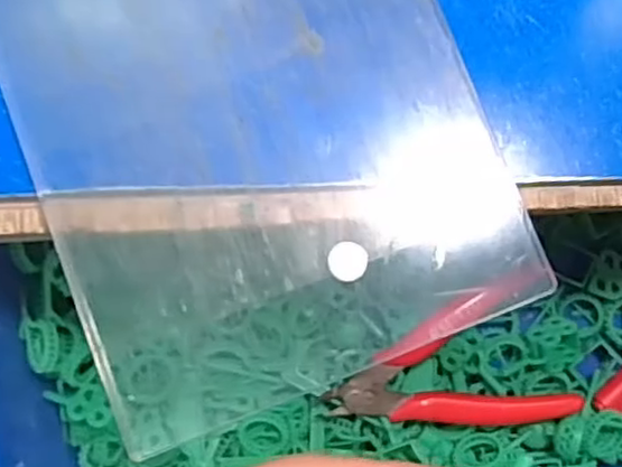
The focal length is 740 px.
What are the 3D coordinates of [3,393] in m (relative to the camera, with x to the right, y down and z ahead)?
(-0.127, 0.067, 0.330)

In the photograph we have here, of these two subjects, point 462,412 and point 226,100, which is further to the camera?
point 462,412

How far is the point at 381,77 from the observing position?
0.766 feet

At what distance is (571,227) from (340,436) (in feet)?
0.49

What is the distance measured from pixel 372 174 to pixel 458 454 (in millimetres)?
179

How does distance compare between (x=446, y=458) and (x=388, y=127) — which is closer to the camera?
(x=388, y=127)

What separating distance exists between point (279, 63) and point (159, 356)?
169 mm

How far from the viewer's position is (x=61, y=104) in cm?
23.6

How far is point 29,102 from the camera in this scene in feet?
0.78

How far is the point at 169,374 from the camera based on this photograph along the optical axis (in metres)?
0.35

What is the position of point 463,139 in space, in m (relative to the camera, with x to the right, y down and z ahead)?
(0.048, -0.029, 0.228)

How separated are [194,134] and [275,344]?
14.4 centimetres

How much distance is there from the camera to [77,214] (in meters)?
0.24

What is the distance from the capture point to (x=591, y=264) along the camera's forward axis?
347mm

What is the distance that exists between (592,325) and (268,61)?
8.62 inches

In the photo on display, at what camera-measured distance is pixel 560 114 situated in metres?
0.23

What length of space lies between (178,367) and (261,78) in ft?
0.54

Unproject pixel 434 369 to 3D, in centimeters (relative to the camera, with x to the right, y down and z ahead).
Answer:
(6.1, 6.6, 35.7)

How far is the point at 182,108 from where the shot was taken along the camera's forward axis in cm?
23.5

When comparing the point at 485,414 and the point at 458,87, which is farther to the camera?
the point at 485,414

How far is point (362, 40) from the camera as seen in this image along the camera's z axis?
0.23m
